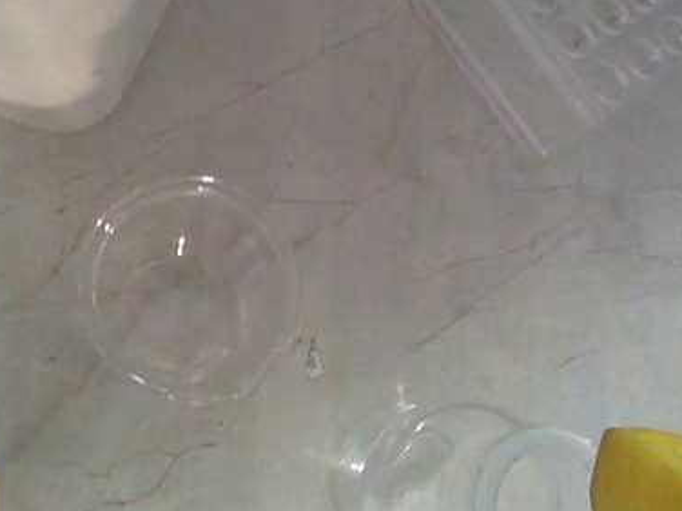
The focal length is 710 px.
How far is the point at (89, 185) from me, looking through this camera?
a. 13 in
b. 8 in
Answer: b
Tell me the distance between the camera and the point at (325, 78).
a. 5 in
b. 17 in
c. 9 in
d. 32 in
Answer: c
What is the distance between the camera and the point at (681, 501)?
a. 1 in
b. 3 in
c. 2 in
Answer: b
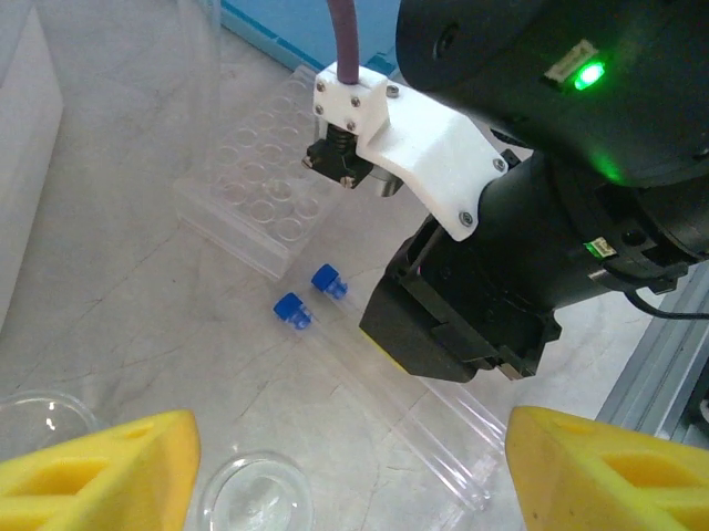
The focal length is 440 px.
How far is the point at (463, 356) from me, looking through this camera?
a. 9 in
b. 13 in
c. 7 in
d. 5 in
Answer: c
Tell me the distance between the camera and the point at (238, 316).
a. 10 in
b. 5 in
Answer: a
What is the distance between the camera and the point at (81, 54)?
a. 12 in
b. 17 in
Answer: a
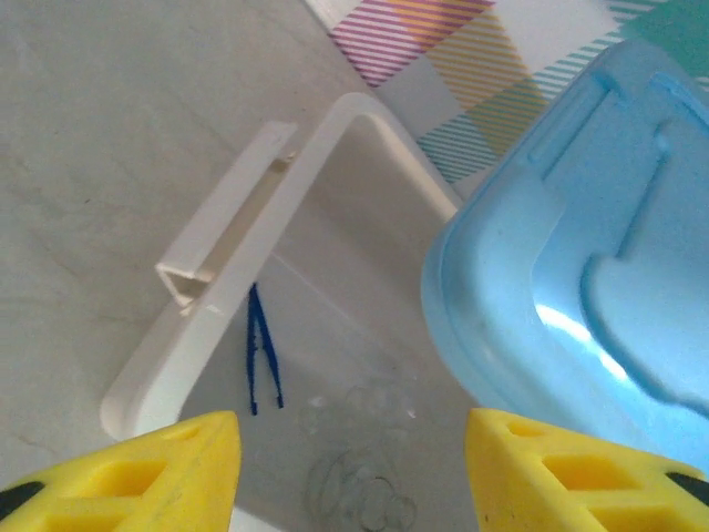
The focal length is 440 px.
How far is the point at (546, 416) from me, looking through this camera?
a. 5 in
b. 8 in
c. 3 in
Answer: a
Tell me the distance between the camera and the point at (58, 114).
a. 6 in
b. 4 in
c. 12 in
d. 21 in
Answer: c
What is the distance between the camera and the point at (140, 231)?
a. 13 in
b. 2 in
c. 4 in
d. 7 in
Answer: a
